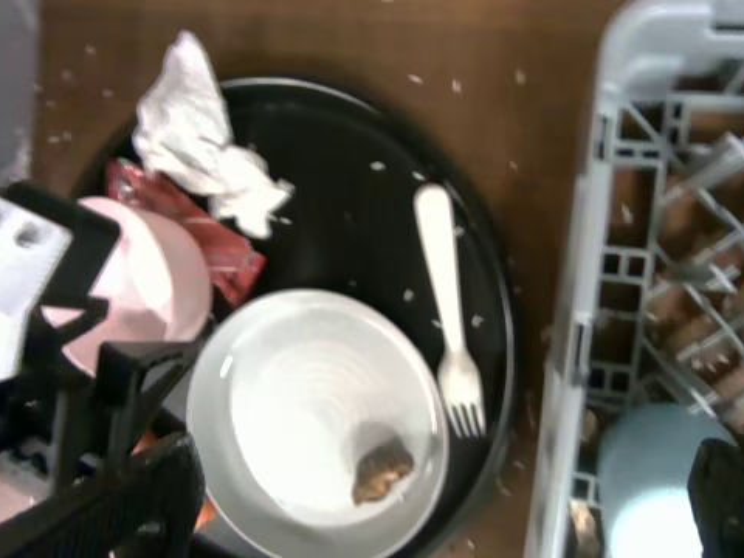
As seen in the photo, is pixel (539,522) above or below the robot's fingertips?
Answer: Pixel (539,522) appears below the robot's fingertips in the photo.
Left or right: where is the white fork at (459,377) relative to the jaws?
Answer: Right.
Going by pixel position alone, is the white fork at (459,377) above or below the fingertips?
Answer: The white fork at (459,377) appears above the fingertips in the photo.
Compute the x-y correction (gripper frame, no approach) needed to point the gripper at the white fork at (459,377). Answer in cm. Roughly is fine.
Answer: 1 centimeter right / 11 centimeters down.
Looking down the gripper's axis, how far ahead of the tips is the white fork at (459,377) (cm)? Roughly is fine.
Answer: 19 centimeters.
